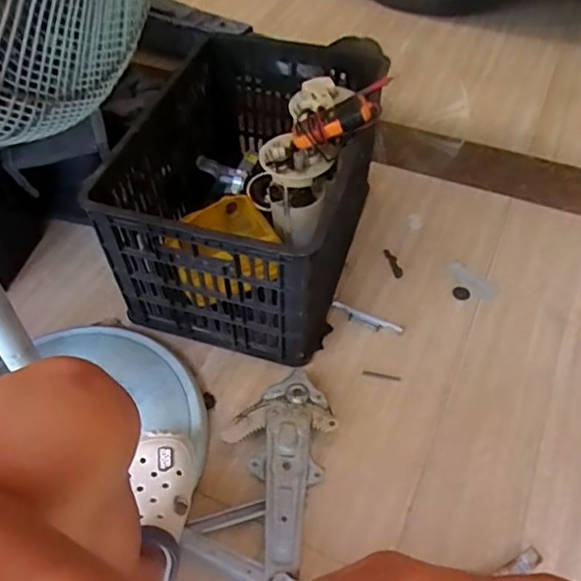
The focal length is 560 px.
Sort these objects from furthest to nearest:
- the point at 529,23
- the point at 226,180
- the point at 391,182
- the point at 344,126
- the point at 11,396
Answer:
the point at 529,23
the point at 391,182
the point at 226,180
the point at 344,126
the point at 11,396

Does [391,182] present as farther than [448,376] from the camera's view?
Yes

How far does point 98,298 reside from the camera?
95.5 cm

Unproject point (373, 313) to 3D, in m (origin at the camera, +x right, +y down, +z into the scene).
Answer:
(0.135, 0.039, 0.930)

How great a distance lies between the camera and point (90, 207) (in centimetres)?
70.1

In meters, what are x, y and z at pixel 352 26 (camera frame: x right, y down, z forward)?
(0.160, -0.682, 1.488)

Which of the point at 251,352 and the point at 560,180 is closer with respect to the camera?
the point at 251,352

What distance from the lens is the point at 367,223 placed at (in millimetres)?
1048

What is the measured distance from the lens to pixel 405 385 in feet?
2.807

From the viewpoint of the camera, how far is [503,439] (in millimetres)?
803

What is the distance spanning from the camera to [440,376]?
2.844 ft

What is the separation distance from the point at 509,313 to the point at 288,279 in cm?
42.4

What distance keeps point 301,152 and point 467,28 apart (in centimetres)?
89.5

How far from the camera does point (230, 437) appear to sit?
30.17 inches

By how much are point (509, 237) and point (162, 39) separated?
88.0cm

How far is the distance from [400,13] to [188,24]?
0.584 metres

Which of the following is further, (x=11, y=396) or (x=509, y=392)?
(x=509, y=392)

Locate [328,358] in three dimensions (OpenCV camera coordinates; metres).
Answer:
(0.058, 0.106, 0.868)

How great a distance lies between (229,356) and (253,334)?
0.200 ft

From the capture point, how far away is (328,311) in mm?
922

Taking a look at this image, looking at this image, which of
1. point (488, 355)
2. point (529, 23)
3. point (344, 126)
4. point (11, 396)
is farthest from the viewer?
point (529, 23)

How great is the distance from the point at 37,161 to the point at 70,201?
0.441 feet

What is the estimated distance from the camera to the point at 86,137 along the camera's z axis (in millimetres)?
812
